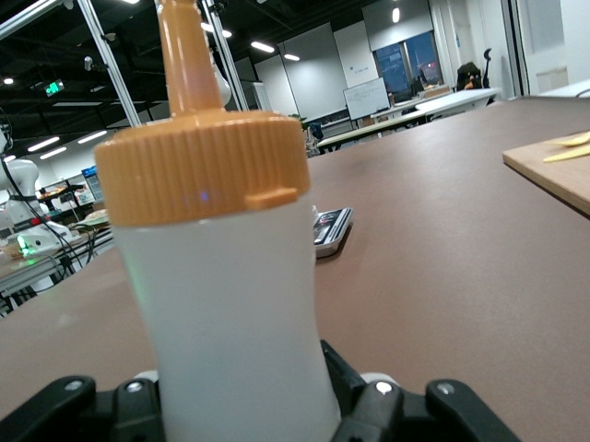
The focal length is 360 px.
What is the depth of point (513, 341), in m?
0.213
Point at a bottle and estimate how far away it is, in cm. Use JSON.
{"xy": [236, 304], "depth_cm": 8.4}
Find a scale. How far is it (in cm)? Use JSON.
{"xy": [331, 230], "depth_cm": 45.7}
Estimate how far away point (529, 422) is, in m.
0.163
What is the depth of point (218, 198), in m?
0.079
